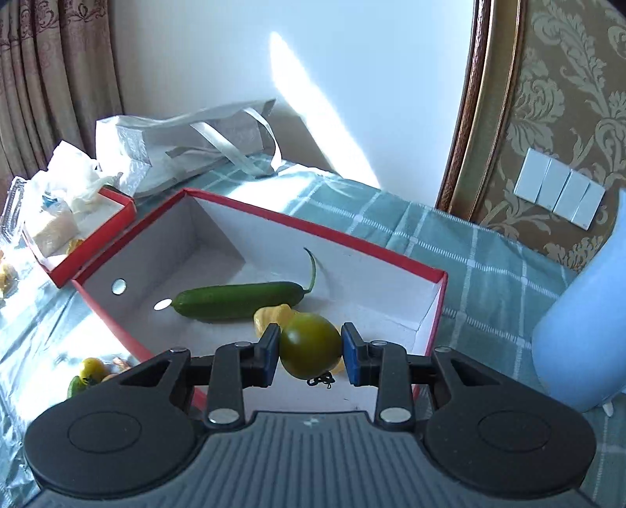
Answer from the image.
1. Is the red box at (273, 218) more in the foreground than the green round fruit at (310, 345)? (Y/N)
N
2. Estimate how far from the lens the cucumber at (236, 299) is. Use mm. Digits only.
284
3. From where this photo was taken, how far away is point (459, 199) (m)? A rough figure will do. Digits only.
0.47
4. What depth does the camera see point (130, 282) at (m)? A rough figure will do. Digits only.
0.29
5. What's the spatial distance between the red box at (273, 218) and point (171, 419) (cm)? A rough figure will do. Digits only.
25
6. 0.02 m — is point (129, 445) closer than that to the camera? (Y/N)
N
